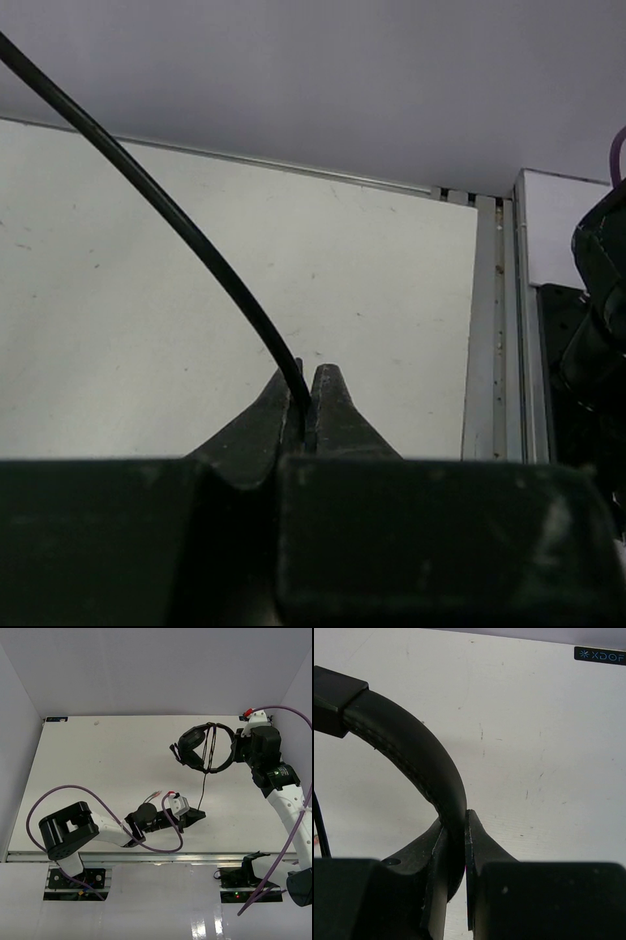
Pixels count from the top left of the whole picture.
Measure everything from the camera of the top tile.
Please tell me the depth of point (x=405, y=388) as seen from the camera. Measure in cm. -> 34.5 cm
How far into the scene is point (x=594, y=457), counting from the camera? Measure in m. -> 0.303 m
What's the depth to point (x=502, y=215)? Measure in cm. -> 53.4 cm
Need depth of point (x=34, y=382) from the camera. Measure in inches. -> 13.2 in
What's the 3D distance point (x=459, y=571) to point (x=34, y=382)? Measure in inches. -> 14.2 in
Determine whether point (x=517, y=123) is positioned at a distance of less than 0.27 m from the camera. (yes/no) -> no
